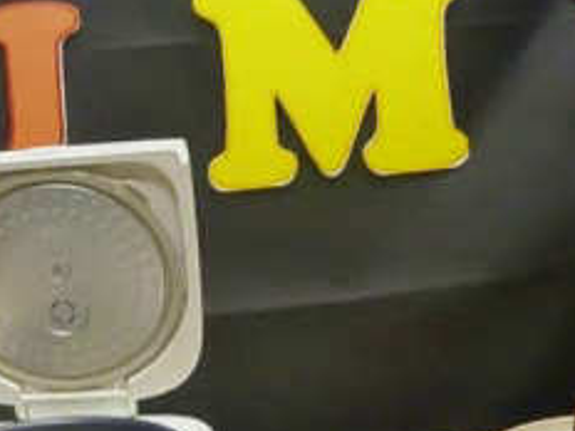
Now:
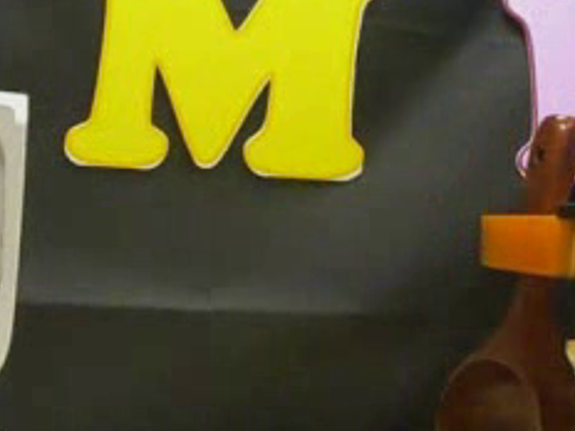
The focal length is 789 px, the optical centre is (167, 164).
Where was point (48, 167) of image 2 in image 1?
[204, 196]
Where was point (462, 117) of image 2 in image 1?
[551, 92]
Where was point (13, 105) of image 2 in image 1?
[175, 148]
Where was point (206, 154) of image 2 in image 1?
[332, 164]
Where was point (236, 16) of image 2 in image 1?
[335, 39]
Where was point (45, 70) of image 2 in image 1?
[181, 115]
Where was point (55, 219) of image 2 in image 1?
[215, 239]
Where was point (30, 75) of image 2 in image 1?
[171, 121]
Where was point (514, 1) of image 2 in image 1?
out of view
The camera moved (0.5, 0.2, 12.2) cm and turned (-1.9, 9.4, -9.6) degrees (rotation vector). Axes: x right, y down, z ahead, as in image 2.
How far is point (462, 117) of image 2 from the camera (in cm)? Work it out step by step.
Same point in image 1: (551, 92)
Lens distortion: too large to triangulate
Depth by eye ≈ 90.7 cm
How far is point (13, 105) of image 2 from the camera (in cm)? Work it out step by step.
Same point in image 1: (175, 148)
Lens distortion: too large to triangulate
Depth by eye ≈ 46.2 cm
